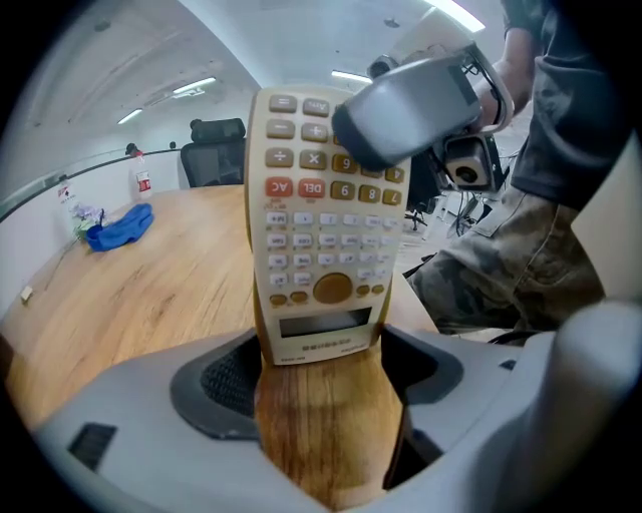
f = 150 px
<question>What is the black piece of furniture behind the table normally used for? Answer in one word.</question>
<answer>Sitting</answer>
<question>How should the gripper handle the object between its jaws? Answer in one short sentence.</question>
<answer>Grip it gently but firmly by its sides, avoiding pressure on the screen and buttons.</answer>
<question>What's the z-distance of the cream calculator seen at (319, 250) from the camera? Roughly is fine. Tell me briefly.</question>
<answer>Around 0.07 meters.</answer>
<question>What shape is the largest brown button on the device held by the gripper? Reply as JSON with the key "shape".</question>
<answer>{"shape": "oval"}</answer>
